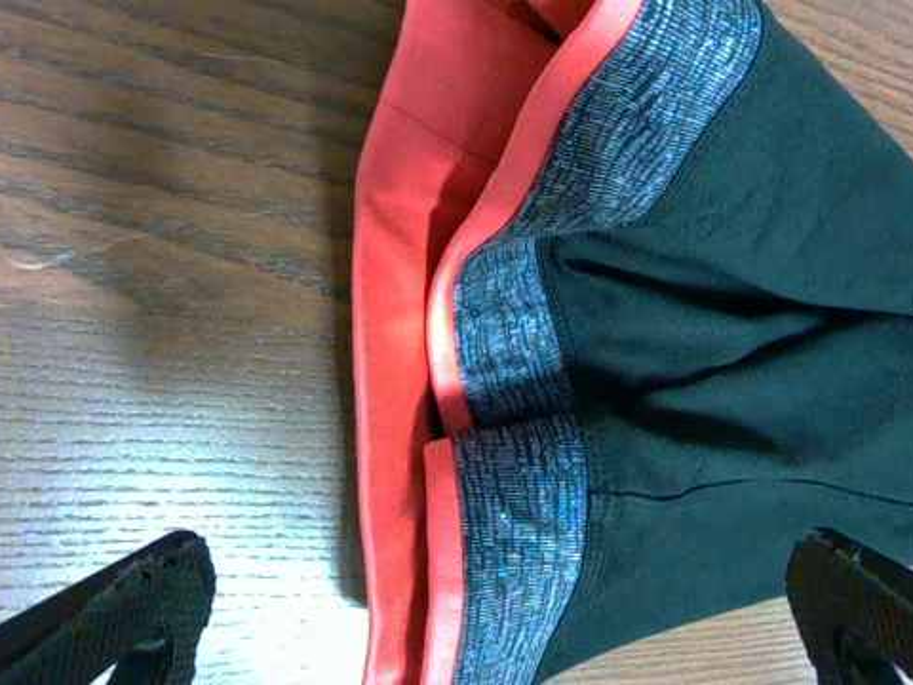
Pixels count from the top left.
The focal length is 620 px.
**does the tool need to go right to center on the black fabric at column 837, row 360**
yes

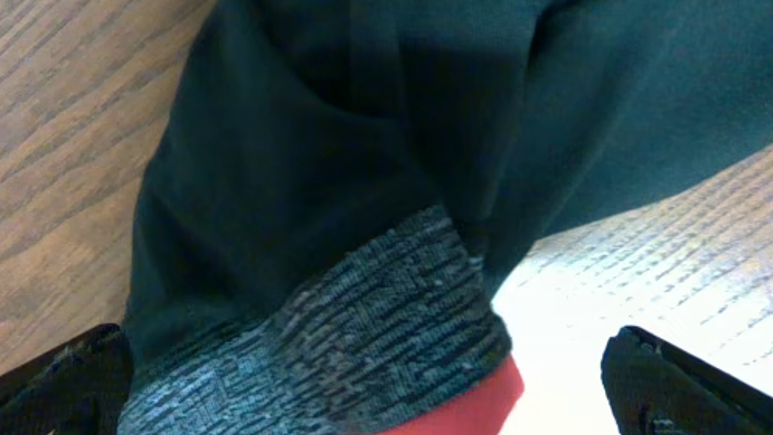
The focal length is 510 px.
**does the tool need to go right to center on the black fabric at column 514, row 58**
yes

